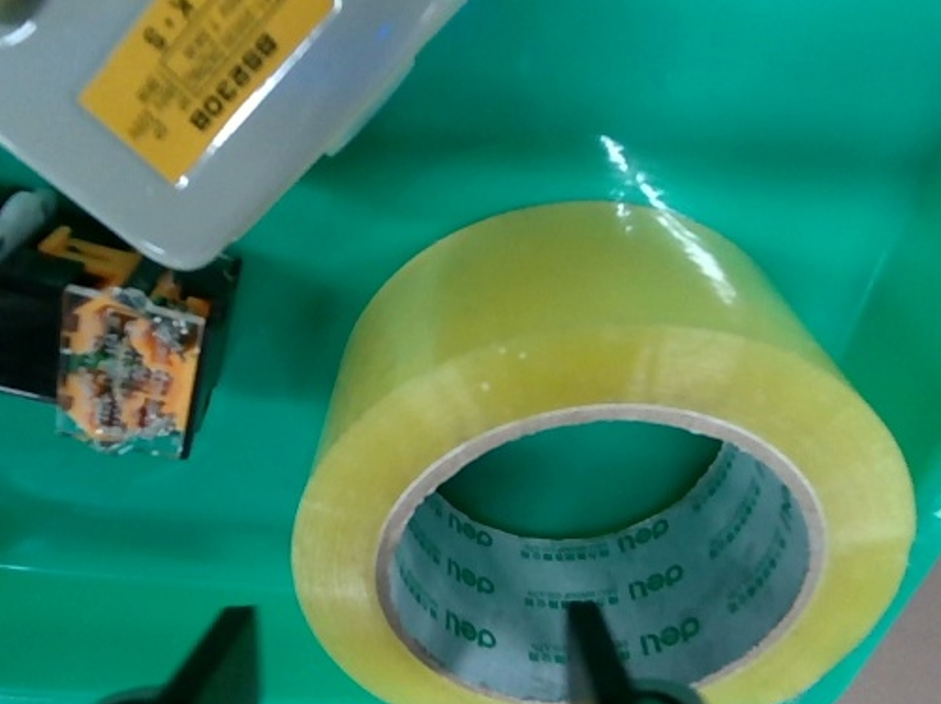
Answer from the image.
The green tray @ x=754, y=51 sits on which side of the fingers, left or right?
right
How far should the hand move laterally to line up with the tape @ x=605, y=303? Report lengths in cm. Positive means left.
-3.2
